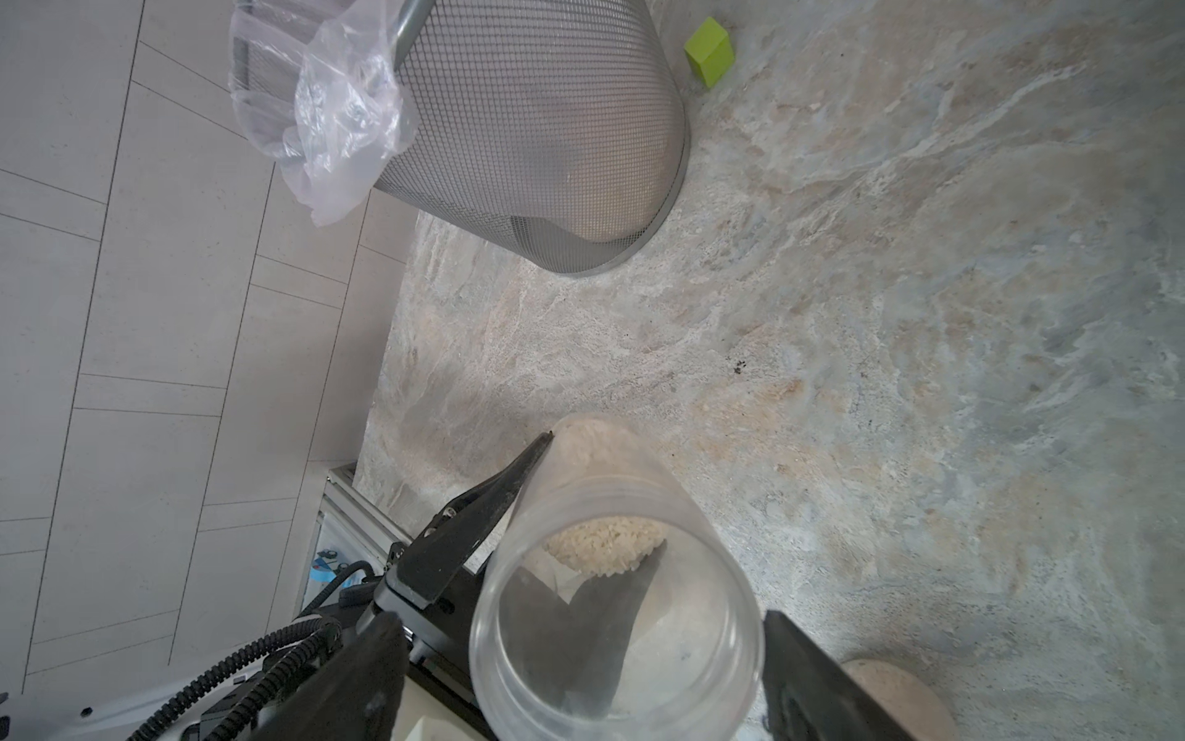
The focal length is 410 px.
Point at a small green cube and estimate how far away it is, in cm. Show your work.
Position in the image: (709, 52)
Edge pixels: (692, 35), (728, 70)
Apparent span = √((728 - 692)² + (70 - 35)²) = 50 px
True span ≈ 4.4 cm
Distance from the camera = focal length × true span / apparent span = 410 × 4.4 / 50 = 36.1 cm
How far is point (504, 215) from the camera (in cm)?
33.3
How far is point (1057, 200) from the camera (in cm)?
26.7
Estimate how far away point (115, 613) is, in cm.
55.6
